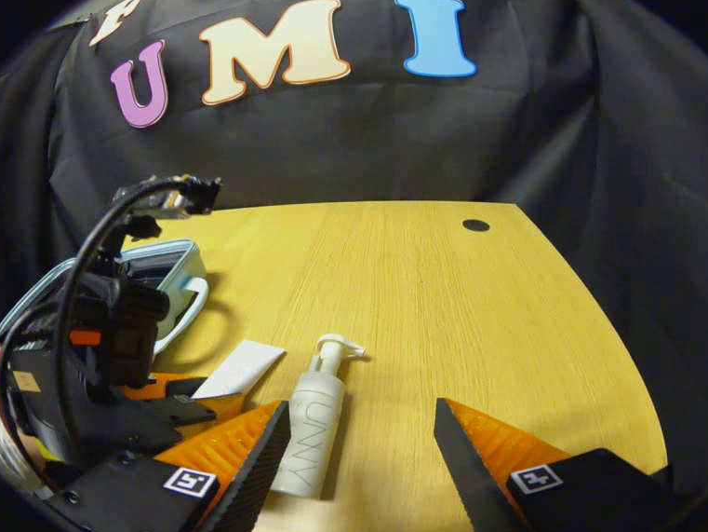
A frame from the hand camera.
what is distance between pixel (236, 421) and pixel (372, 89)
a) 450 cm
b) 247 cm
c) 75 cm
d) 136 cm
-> c) 75 cm
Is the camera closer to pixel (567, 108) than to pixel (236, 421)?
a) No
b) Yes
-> a) No
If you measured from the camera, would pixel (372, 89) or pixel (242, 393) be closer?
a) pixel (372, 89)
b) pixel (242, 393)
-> b) pixel (242, 393)
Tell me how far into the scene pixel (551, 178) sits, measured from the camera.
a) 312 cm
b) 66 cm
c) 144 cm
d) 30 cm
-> b) 66 cm
